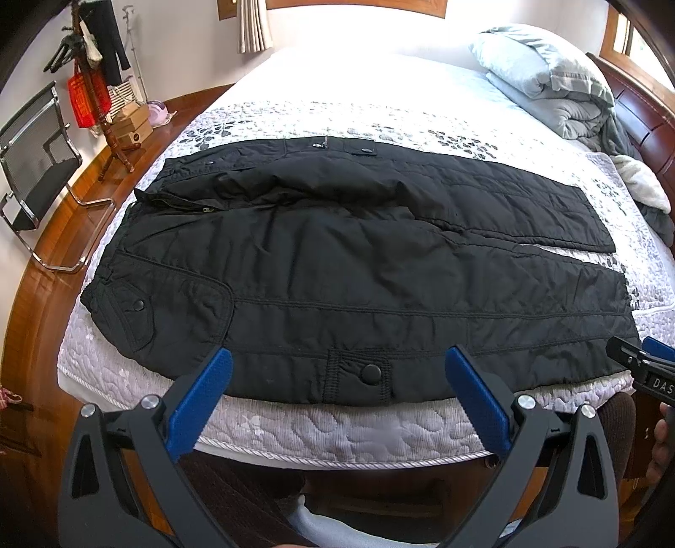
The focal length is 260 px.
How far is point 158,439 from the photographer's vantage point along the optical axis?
5.0cm

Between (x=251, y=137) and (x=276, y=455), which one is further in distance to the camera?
(x=251, y=137)

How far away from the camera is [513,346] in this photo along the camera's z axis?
0.248 m

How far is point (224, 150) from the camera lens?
1.403 ft

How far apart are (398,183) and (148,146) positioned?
219.3cm

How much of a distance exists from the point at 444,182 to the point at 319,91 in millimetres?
536

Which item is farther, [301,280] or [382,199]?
[382,199]

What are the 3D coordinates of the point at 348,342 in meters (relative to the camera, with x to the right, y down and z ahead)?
(0.009, 0.062, 0.249)

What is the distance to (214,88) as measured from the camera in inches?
66.04

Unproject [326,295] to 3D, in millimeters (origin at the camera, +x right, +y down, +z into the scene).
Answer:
(-14, 18, 275)

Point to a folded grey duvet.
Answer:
(544,76)

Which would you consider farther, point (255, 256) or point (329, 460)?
point (255, 256)

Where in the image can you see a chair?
[38, 169]

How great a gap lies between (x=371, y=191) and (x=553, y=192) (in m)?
0.453

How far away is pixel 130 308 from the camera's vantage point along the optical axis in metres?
0.254

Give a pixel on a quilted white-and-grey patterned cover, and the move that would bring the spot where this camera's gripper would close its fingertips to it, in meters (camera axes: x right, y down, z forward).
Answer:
(338,434), offset (-0.001, 0.111, 0.081)

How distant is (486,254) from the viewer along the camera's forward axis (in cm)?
31.1

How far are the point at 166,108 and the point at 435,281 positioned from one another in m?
2.526

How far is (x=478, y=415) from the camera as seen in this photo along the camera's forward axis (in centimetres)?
7.7

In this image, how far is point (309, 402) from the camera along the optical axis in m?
0.220
